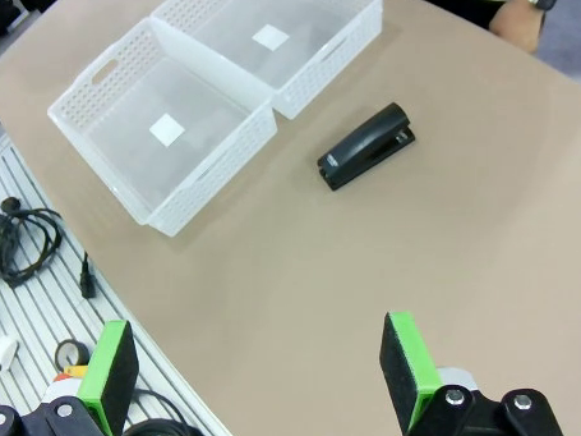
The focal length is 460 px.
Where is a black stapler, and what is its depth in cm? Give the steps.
Position in the image: (383, 134)
Edge pixels: (322, 175), (407, 118)
Apparent size = sqrt((407 - 322)^2 + (175 - 118)^2) = 102 px
Physical size ≈ 11.5 cm
Distance = focal length * physical size / apparent size = 460 * 11.5 / 102 = 51.9 cm
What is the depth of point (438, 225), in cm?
47.5
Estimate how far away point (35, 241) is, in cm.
82.2
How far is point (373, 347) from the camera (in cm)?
44.2
